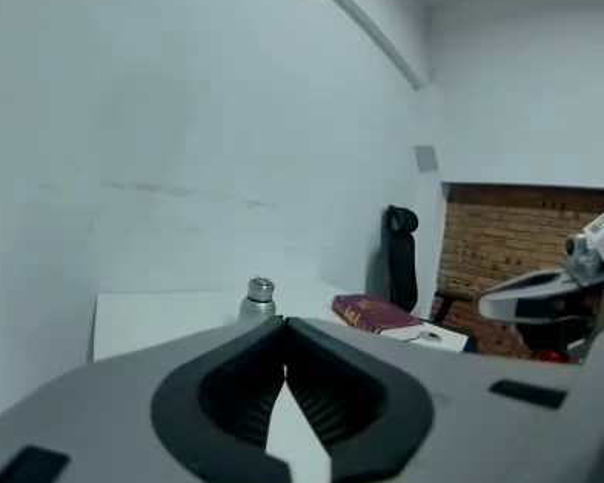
[request] If you measured from the camera, would pixel (x=432, y=226) or pixel (x=125, y=306) be closer?
[reply] pixel (x=125, y=306)
[request] Next: pixel (x=467, y=165) or pixel (x=220, y=102), which is closer to the camera?
[reply] pixel (x=220, y=102)
[request] Going by depth from the camera, is pixel (x=361, y=57) the nearer one relative to the spot at (x=257, y=299)? (yes/no)
[reply] no
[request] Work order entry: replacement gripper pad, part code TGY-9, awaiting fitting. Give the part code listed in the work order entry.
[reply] The part code listed is TGY-9.
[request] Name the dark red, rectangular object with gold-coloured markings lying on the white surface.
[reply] It looks like a thick hardcover book.
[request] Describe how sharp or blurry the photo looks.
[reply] The photo is somewhat soft and blurry, with little fine detail.
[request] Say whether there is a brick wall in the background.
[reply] Yes, a brick wall is visible on the right side of the background.
[request] how far behind pixel (x=303, y=93), depth-wise, is pixel (x=321, y=202)? Give it in centimetres.
[reply] 17
